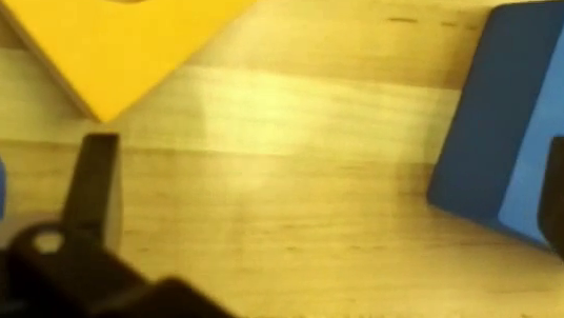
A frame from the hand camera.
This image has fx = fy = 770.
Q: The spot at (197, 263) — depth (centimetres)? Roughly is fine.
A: 25 centimetres
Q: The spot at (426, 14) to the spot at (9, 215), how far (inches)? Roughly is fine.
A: 6 inches
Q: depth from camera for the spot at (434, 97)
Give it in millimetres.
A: 283 millimetres
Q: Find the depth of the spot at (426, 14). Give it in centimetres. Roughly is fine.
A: 28 centimetres
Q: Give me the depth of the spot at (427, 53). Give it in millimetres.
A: 281 millimetres
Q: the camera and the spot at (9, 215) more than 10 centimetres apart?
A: yep
